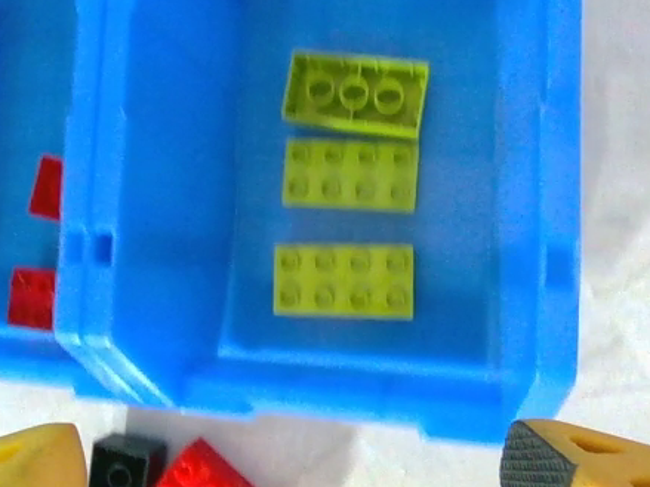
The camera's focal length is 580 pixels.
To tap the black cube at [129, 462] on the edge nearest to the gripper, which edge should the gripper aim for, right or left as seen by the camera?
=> right
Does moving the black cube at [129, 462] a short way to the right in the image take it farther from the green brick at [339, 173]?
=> no
